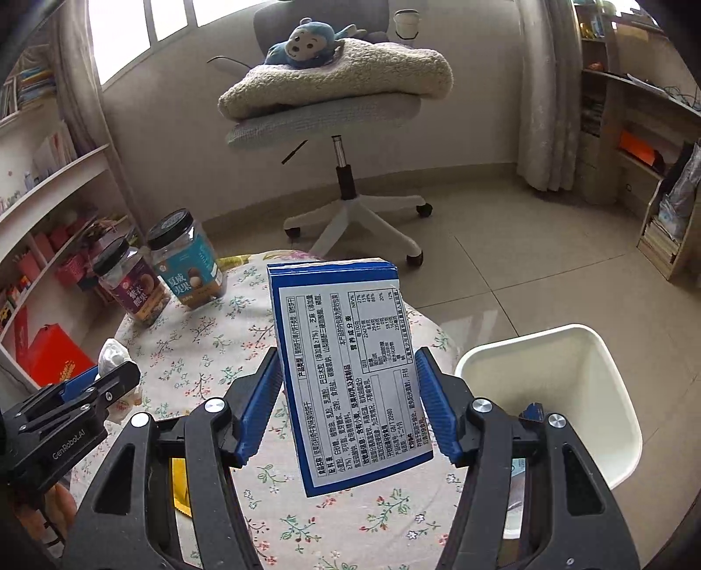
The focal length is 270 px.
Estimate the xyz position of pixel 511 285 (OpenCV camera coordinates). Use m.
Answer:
(0.466, -0.004, 0.683)

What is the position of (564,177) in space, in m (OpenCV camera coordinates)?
(1.036, -0.528, 0.918)

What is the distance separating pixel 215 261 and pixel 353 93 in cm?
43.1

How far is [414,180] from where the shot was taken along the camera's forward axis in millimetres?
1224

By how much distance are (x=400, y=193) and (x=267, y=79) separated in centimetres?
86.8

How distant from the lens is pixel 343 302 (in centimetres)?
10.8

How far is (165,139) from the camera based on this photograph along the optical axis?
0.91m

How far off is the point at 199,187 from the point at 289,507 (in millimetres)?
1348

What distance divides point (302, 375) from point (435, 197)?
1.18 metres

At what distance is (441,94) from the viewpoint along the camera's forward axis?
456 mm

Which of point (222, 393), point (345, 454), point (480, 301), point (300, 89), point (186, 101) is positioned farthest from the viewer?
point (186, 101)

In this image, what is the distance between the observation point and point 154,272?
433 millimetres

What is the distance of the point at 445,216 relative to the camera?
999 mm

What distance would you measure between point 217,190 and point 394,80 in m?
1.04

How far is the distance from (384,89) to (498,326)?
0.61 meters

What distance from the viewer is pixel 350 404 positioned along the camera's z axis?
98 millimetres

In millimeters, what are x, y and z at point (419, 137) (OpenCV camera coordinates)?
(323, -696, 1093)

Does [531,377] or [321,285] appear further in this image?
[531,377]

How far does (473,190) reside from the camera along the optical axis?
1.13m

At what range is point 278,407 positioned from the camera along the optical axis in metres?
0.28

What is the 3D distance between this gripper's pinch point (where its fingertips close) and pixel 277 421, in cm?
19.4

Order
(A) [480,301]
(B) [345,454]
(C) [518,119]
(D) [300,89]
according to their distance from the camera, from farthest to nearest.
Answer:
(C) [518,119] > (A) [480,301] > (D) [300,89] > (B) [345,454]

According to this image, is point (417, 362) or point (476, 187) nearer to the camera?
point (417, 362)

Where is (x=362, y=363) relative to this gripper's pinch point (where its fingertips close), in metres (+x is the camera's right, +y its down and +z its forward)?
(0.003, -0.006, -0.025)

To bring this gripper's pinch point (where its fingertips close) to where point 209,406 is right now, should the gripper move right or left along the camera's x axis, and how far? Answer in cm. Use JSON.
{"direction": "left", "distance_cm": 4.6}

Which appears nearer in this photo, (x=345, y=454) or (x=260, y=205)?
(x=345, y=454)

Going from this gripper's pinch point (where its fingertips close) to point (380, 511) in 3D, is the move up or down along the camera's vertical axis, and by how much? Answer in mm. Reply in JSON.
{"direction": "down", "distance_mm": 164}
